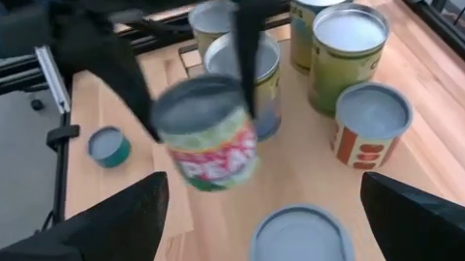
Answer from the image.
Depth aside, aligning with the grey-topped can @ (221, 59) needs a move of 0.028 metres left and 0.016 metres up.
